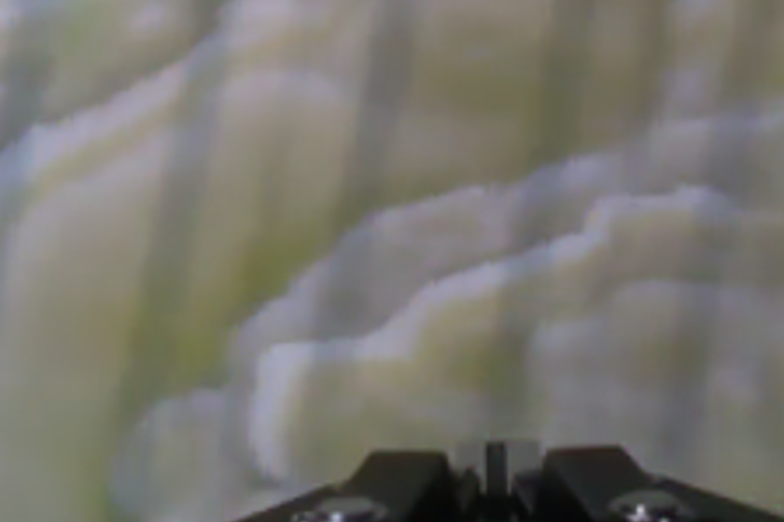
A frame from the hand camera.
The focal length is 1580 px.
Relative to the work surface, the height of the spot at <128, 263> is 0.0 centimetres.
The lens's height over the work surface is 34.9 centimetres.
